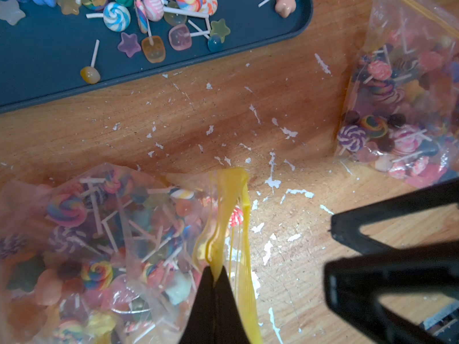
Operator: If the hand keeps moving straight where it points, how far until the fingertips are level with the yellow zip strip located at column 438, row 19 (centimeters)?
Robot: 21.2 centimeters
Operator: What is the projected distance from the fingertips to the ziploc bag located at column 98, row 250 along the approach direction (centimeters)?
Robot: 4.9 centimeters
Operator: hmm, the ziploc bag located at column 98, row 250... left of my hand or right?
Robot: left
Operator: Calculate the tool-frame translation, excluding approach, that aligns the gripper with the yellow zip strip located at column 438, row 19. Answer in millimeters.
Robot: right 268 millimeters, then up 131 millimeters
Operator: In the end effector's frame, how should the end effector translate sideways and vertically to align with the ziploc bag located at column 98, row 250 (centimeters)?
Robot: left 9.2 centimeters, then down 4.0 centimeters
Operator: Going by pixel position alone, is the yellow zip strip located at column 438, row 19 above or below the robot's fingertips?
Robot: above
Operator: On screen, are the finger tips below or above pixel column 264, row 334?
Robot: above
